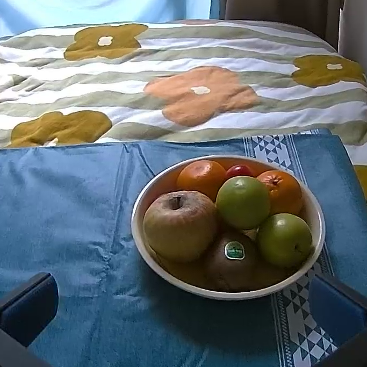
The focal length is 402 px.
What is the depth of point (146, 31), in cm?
131.6
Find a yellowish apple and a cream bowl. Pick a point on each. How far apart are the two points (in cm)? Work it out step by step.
Yellowish apple: at (180, 224), depth ≈ 36.7 cm
Cream bowl: at (315, 246), depth ≈ 37.9 cm
Difference across the image ≈ 13.7 cm
Depth difference = 37.9 - 36.7 = 1.2 cm
Straight-line distance = √(difference across the image² + depth difference²) = √(13.7² + 1.2²) = 13.8 cm
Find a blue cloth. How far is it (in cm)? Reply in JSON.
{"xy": [66, 218], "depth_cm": 46.3}
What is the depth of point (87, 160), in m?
0.542
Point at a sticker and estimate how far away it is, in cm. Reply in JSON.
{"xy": [235, 250], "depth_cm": 36.5}
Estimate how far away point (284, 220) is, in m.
0.377
